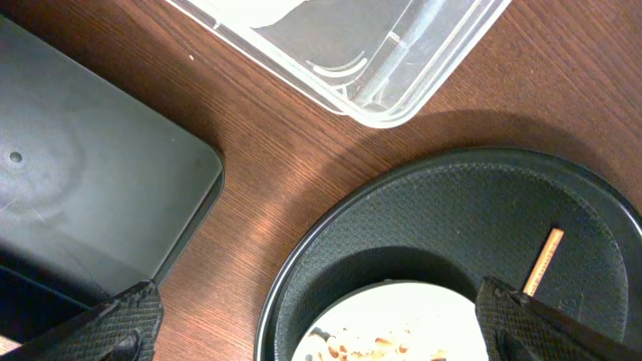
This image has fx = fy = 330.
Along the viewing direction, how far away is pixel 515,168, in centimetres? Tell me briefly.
Pixel 515,168 sits 26.5 centimetres from the camera.
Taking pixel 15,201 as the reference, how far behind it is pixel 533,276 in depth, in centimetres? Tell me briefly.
The front-to-back separation from pixel 15,201 back to pixel 533,276 is 5.0 centimetres.
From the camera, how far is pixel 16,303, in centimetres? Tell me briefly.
The depth of pixel 16,303 is 23.9 centimetres.
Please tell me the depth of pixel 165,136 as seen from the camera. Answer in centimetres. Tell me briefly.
Along the camera's viewing axis, pixel 165,136 is 23.8 centimetres out.
